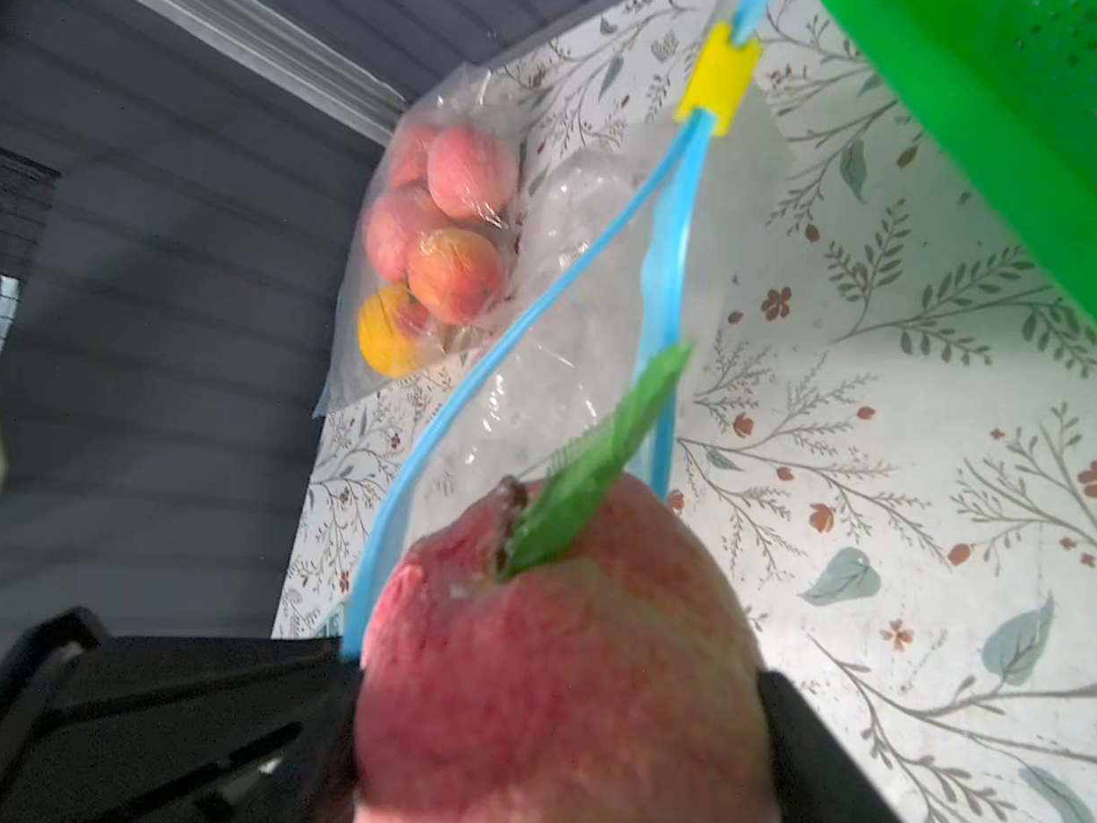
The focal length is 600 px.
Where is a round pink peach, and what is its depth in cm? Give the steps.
Pixel: (472, 163)
Edge pixels: (428, 173), (517, 173)
Span in the image = 517 - 428 = 89 px
True span ≈ 6.8 cm
Depth = focal length × true span / span in the image = 600 × 6.8 / 89 = 45.8 cm
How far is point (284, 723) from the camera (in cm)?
10.6
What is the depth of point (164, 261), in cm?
59.1
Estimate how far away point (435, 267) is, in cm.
43.4
